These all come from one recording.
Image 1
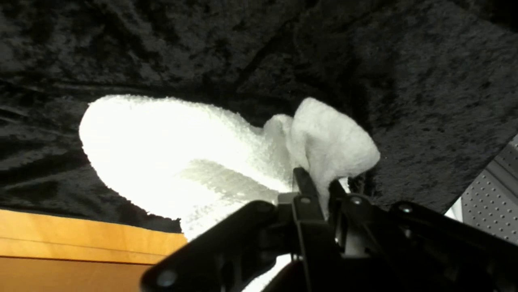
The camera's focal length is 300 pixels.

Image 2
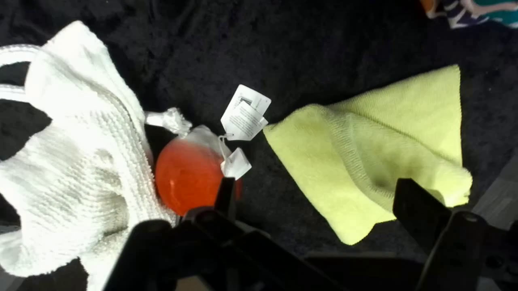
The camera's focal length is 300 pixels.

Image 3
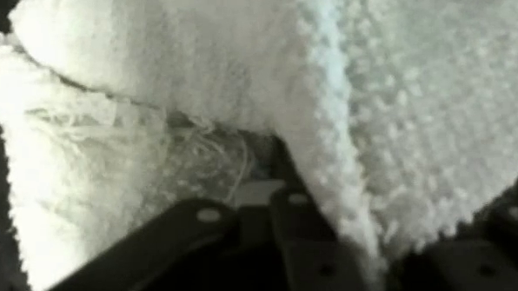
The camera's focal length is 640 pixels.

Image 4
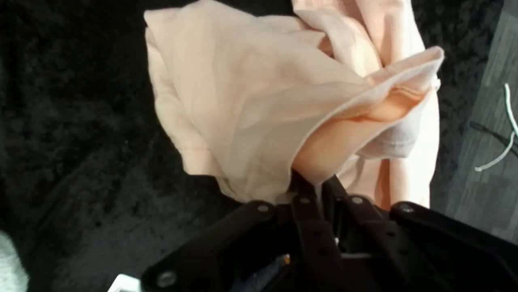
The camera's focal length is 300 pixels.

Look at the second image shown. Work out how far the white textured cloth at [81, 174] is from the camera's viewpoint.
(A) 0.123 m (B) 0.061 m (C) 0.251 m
(C) 0.251 m
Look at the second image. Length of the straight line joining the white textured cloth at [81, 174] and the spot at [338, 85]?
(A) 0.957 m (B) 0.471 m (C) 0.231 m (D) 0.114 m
(C) 0.231 m
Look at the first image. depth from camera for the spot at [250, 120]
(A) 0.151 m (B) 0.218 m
(B) 0.218 m
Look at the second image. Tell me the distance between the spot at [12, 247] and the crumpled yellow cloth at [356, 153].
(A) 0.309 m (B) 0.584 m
(A) 0.309 m
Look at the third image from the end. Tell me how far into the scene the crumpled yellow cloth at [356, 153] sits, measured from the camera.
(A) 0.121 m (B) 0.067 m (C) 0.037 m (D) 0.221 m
(D) 0.221 m
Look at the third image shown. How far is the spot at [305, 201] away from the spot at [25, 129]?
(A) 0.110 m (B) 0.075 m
(B) 0.075 m
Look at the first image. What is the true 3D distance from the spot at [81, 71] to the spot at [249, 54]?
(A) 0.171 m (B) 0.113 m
(B) 0.113 m
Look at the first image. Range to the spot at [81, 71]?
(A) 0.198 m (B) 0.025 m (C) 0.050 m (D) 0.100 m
(A) 0.198 m
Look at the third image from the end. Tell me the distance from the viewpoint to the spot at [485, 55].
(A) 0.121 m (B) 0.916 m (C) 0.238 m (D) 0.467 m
(C) 0.238 m
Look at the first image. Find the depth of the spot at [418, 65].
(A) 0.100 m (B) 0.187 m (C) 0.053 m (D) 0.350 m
(B) 0.187 m
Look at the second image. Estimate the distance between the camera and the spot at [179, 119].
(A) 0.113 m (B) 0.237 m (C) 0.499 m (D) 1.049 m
(B) 0.237 m
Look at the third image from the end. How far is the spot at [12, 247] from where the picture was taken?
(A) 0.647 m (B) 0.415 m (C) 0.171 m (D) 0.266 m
(D) 0.266 m
